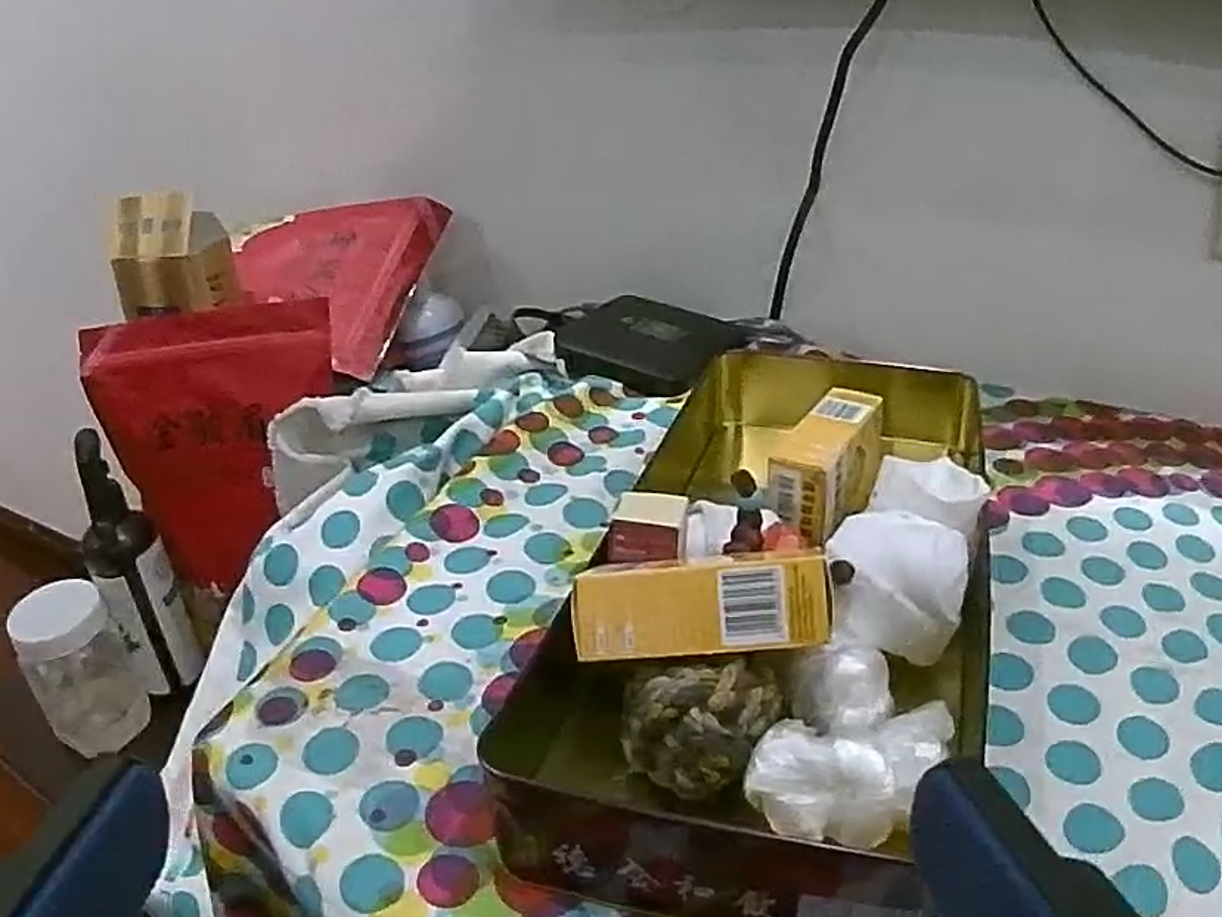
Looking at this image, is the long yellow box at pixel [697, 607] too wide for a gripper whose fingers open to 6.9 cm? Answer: No.
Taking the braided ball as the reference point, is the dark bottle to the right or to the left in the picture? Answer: left
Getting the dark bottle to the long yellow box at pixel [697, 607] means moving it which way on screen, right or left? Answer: right
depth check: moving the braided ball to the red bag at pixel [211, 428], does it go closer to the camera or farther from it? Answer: farther
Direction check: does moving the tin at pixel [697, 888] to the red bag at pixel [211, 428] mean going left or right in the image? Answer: left
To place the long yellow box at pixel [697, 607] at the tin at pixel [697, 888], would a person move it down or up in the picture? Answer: down
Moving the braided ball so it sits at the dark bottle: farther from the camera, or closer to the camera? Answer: farther
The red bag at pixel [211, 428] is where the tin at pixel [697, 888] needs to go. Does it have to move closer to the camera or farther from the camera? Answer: farther
